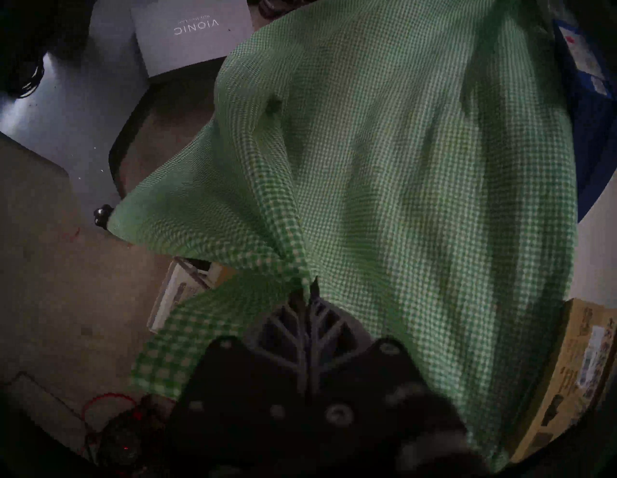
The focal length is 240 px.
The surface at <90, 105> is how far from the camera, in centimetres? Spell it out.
forty-four centimetres
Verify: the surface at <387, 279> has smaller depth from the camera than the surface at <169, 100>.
yes
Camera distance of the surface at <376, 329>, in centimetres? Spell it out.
twenty-seven centimetres
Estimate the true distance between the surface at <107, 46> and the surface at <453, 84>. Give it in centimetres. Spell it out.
seventy-four centimetres
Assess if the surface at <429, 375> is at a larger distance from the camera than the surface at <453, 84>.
no
